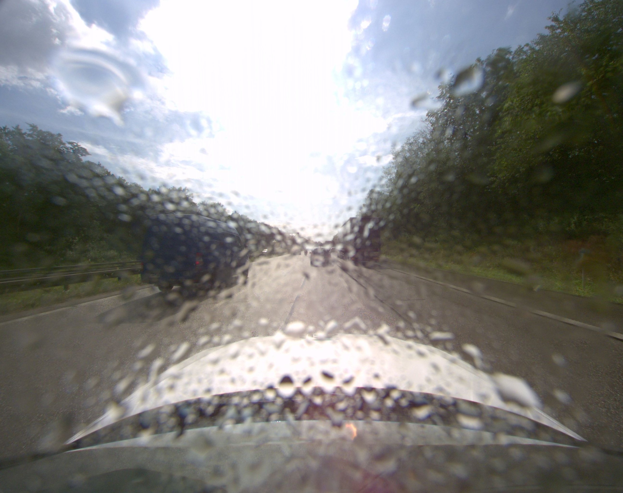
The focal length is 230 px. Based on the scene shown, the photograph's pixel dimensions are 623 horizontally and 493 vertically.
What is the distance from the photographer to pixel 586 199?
13579 millimetres

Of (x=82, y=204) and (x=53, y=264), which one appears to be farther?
(x=82, y=204)

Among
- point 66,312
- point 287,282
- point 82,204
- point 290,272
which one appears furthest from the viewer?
point 82,204

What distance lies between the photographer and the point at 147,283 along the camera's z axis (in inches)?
261

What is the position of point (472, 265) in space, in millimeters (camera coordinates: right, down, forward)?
(11191, 1436, 16611)

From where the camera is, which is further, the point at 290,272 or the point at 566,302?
the point at 290,272

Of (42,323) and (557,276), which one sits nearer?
(42,323)

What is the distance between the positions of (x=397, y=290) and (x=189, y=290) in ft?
21.6

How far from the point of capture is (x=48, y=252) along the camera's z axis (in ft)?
97.9

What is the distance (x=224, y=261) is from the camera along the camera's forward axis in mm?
9182

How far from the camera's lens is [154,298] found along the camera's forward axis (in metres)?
6.92

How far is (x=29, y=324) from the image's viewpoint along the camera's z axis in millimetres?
4815

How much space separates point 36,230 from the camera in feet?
106

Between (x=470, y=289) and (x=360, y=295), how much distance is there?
392 cm

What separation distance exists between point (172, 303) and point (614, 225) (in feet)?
57.8

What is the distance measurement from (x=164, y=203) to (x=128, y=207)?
702cm

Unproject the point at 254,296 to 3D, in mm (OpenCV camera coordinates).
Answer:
(-1897, 1579, 7242)

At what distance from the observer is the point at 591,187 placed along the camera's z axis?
46.7 ft

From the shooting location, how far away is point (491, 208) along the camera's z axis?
2116 cm

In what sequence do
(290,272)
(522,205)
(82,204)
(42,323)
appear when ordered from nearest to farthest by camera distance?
(42,323) → (290,272) → (522,205) → (82,204)

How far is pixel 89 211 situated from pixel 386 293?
142ft

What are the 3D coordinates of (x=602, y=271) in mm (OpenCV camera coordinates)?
(11391, 1048, 9251)

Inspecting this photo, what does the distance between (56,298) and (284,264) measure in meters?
14.3
